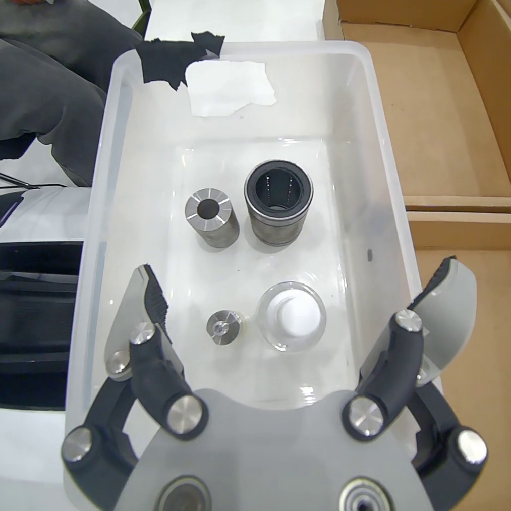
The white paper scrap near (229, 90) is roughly 4 cm across.
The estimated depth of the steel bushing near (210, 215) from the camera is 20 cm.
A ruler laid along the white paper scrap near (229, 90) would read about 7 cm.
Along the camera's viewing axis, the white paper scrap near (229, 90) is 21 cm out.
